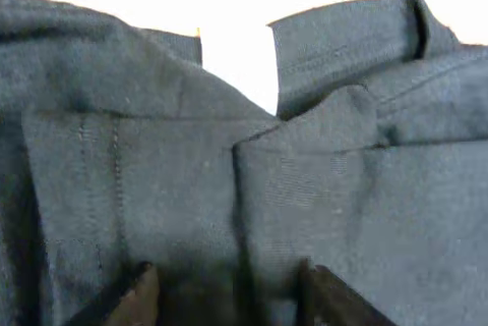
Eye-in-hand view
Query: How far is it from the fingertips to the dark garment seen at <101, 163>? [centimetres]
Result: roughly 4.9 centimetres
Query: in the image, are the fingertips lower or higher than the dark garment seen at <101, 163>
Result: lower
